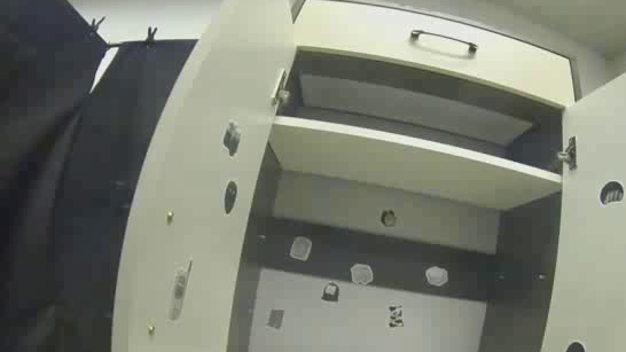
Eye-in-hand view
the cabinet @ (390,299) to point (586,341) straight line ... 427mm.
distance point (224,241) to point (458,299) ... 541mm.
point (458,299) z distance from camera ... 687mm.
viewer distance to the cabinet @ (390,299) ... 697mm.
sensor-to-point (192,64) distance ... 283mm.
